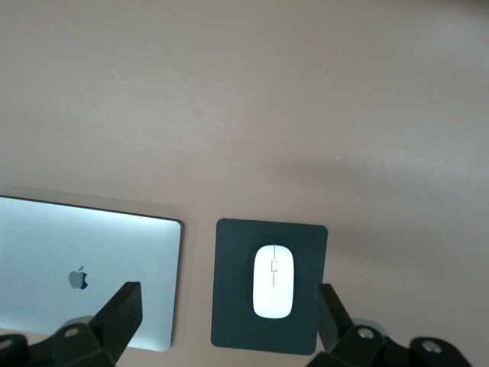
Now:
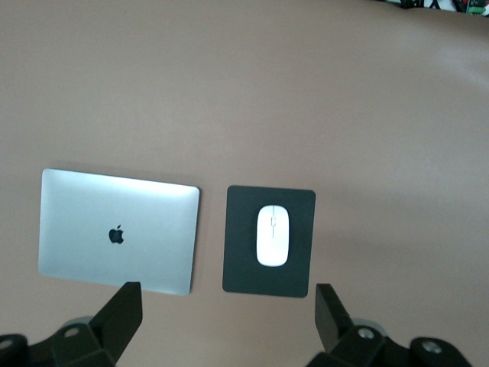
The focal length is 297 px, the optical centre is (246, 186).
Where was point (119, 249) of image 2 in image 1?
[82, 296]
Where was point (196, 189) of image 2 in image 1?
[177, 223]
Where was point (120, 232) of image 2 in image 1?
[82, 275]
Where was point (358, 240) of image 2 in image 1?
[380, 287]
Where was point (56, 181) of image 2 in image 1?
[0, 212]
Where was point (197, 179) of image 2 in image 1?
[178, 209]
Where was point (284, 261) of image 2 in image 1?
[287, 313]
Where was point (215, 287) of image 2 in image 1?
[202, 341]
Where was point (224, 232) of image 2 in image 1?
[212, 275]
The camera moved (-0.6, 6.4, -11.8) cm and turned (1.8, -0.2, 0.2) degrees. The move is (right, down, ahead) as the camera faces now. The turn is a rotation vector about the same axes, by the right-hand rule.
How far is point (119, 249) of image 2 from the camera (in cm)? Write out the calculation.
In image 1: (82, 296)
Lens distortion: small
Without the rotation = (82, 296) rotated by (-1.8, 0.2, -0.2) degrees = (82, 307)
Shift in y = 307 − 249 = 58 px
Pixels from centre = 307 − 186 = 121 px
Depth = (focal length × move down − pixels from centre × move ahead) / shift = (297 × 6.4 − 121 × (-11.8)) / 58 = (1900.8 − (-1427.8)) / 58 = 3328.6 / 58 = 57.4 cm
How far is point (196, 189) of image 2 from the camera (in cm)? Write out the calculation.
In image 1: (177, 223)
Lens distortion: small
Without the rotation = (177, 223) rotated by (-1.8, 0.2, -0.2) degrees = (178, 233)
Shift in y = 233 − 189 = 44 px
Pixels from centre = 233 − 186 = 47 px
Depth = (focal length × move down − pixels from centre × move ahead) / shift = (297 × 6.4 − 47 × (-11.8)) / 44 = (1900.8 − (-554.6)) / 44 = 2455.4 / 44 = 55.8 cm
